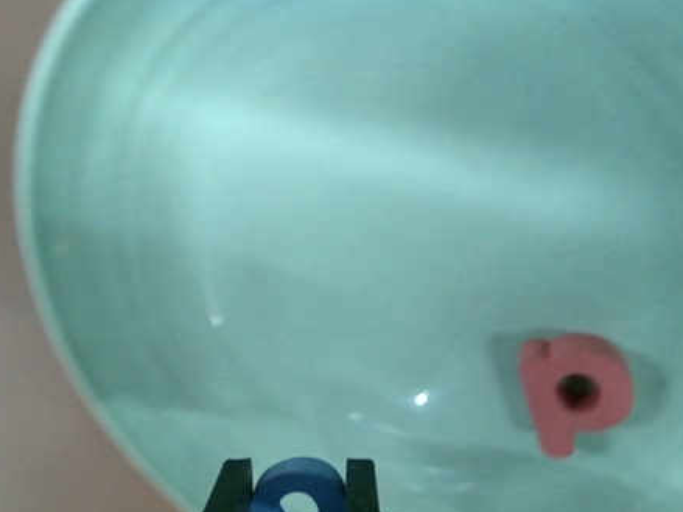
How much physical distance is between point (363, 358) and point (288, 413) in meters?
0.034

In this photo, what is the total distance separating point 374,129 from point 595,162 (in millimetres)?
47

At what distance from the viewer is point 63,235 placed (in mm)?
160

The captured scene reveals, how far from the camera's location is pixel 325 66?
13.3 centimetres

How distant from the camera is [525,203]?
0.132m

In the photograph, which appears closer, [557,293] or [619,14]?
[619,14]

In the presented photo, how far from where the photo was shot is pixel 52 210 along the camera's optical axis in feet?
0.511

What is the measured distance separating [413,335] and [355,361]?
0.78 inches

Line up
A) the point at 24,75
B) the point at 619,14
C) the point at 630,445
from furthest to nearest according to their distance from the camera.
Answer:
1. the point at 24,75
2. the point at 630,445
3. the point at 619,14

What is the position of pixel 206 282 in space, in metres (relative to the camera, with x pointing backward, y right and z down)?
(-0.170, -0.038, 0.007)

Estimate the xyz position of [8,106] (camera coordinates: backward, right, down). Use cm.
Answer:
(-17.5, -9.8, -4.4)

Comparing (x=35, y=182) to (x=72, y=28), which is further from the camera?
(x=35, y=182)

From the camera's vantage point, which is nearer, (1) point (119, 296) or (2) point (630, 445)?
(2) point (630, 445)

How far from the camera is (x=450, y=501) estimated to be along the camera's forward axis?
0.176 m

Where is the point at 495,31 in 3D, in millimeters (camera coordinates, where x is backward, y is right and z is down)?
(-118, 30, -44)

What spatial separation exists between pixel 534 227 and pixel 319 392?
0.080m

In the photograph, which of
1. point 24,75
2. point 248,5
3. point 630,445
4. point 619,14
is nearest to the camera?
point 619,14

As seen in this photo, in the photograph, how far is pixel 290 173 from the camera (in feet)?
0.484

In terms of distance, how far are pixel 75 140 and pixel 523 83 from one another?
105mm

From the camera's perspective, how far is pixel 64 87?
0.456 feet

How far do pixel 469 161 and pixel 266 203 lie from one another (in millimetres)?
52

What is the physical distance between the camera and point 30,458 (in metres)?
0.257

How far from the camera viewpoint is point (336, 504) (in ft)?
0.473
